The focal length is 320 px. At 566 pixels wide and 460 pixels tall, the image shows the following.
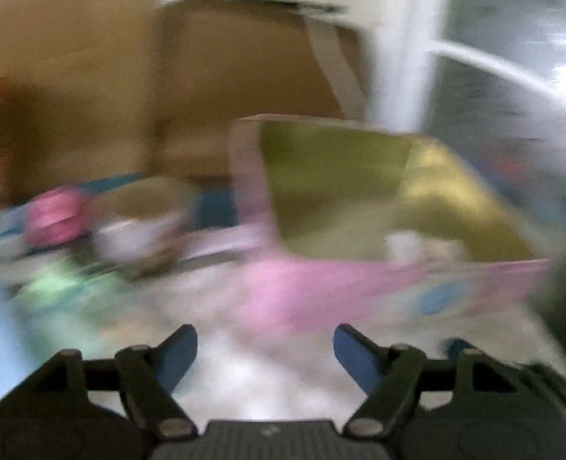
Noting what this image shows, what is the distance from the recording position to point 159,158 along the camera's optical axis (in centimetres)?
47.5

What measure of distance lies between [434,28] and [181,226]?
21.34 inches

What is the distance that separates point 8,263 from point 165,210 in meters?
0.198

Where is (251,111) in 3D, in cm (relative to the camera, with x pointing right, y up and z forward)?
(-4.8, 18.5, 47.6)

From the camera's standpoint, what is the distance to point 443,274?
0.217 m

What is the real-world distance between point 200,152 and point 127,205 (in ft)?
0.812

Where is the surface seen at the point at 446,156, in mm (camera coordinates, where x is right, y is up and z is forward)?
(248, 114, 437)

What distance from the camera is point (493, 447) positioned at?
0.134 ft

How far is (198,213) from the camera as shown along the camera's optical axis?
351 millimetres

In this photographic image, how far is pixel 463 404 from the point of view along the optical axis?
0.190ft

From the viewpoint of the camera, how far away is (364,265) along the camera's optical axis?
20.5 centimetres

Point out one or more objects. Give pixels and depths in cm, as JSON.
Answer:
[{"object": "pink box", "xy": [349, 287], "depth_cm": 21.1}, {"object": "pale floor", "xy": [228, 374], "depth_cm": 19.9}]

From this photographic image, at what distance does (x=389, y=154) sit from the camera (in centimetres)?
49.0

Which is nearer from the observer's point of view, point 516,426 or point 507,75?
point 516,426

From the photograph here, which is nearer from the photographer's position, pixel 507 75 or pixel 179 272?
pixel 179 272

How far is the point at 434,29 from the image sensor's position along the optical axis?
1.480 ft

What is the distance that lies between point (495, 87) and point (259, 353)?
0.500 metres

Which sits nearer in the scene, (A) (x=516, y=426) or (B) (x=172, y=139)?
(A) (x=516, y=426)
